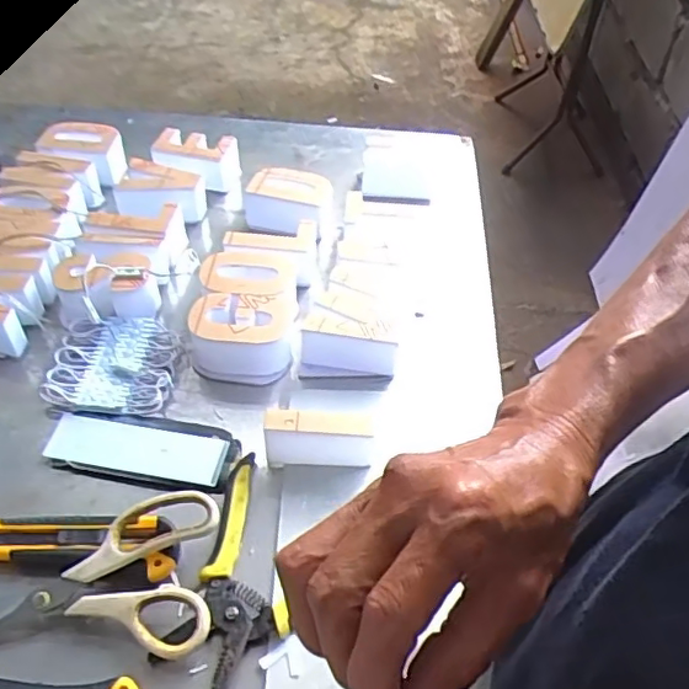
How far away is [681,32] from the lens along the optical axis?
1.881 metres

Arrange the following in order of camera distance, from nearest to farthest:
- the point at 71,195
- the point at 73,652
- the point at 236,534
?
the point at 73,652 → the point at 236,534 → the point at 71,195

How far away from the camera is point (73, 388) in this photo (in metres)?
0.559

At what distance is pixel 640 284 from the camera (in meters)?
0.356

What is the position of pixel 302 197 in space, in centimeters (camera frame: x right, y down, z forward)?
(-4.3, -15.0, 70.2)

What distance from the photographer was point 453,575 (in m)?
0.231

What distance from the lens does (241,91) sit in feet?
7.952

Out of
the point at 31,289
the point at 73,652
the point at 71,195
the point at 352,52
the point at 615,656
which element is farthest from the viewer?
the point at 352,52

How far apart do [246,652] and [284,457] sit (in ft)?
0.462

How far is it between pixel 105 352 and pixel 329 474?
22.2 cm

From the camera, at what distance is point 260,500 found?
512 millimetres

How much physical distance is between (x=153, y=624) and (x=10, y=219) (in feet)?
1.349

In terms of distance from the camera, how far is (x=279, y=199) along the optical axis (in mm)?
697

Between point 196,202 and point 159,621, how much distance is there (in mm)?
422

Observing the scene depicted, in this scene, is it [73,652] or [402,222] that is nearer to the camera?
[73,652]

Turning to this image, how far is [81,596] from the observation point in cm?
44.4

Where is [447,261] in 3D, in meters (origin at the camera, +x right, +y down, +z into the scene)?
(0.104, -0.084, 0.699)

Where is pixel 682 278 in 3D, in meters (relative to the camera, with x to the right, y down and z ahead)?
(0.171, -0.033, 0.349)

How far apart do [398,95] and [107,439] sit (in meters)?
2.203

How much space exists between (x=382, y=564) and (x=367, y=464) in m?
0.284

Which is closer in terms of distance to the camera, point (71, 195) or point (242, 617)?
point (242, 617)

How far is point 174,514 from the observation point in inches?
18.54

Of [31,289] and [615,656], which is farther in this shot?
[31,289]
